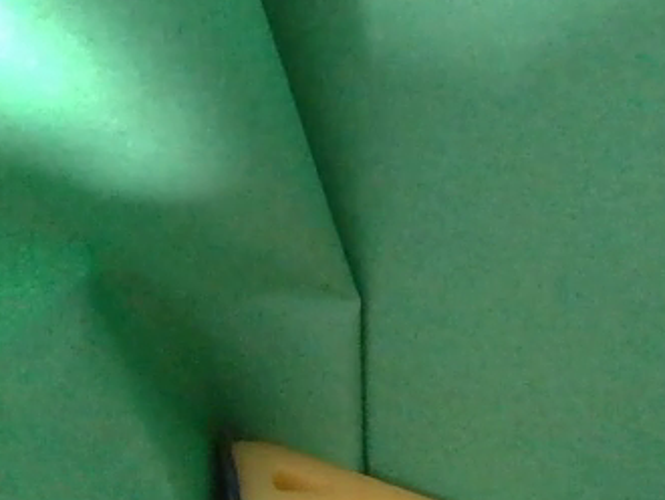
Q1. what's the real distance pixel (281,496) to the paper at pixel (510,99)
(a) 2.9 cm
(b) 4.2 cm
A1. (b) 4.2 cm

Q2. Taking 20 cm as the threshold, is the paper at pixel (510,99) beyond it from the camera?
(a) Yes
(b) No
A2. (b) No

Q3. quick q: pixel (442,398) under 3.6 cm from the cam?
(a) Yes
(b) No
A3. (b) No

